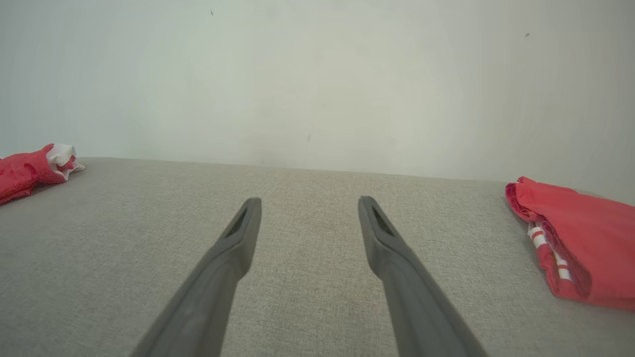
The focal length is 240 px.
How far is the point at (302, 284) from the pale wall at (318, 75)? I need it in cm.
42.7
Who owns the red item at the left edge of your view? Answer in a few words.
I can't tell from the photo.
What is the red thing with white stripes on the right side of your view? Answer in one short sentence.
It is a folded piece of red fabric, possibly a garment.
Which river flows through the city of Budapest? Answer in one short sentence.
The Danube flows through Budapest.
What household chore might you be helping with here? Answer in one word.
Laundry
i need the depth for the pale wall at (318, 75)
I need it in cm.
48.4
